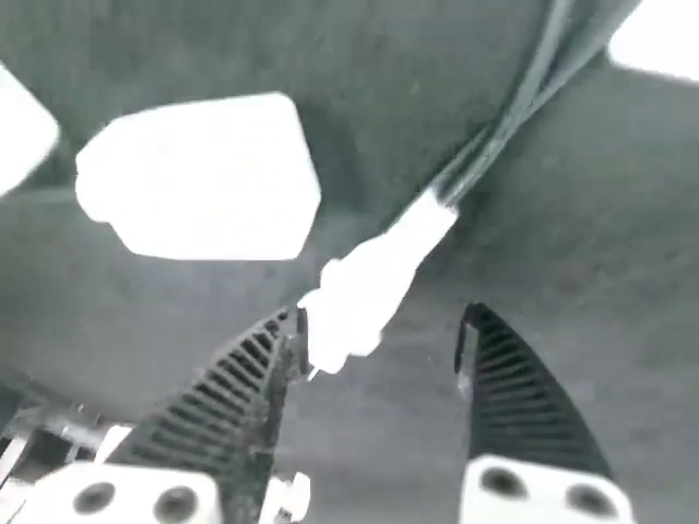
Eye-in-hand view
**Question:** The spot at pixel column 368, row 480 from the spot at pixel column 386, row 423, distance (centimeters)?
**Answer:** 6.3 cm

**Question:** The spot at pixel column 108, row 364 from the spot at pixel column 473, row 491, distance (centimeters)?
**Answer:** 18.1 cm

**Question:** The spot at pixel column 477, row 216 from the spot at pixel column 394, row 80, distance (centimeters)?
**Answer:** 4.1 cm

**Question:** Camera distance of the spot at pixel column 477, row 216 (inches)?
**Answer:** 4.9 in

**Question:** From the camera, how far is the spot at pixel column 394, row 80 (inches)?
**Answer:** 4.1 in

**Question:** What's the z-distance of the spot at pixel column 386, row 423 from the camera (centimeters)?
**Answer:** 20.6 cm

